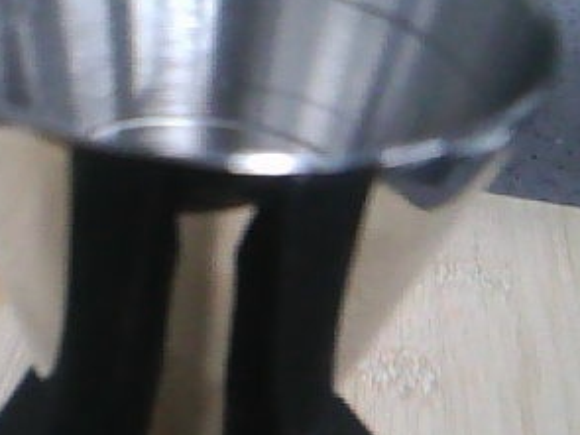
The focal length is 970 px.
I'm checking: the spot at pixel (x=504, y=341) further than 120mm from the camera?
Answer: Yes
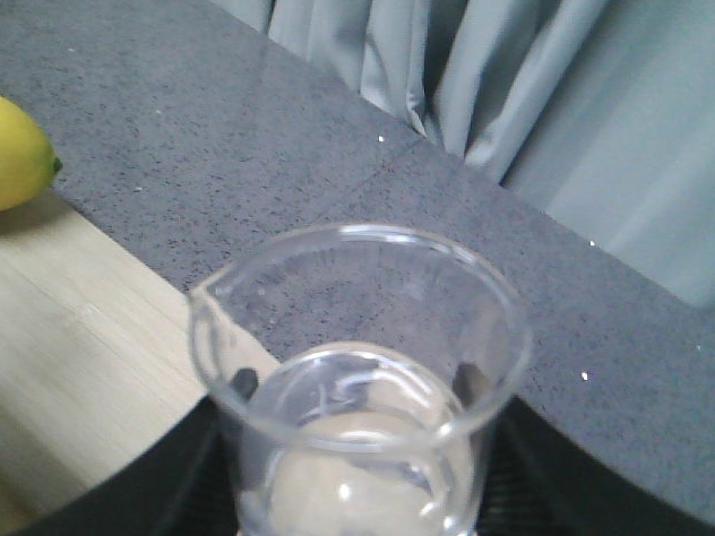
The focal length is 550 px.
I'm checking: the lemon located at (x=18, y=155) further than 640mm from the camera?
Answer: No
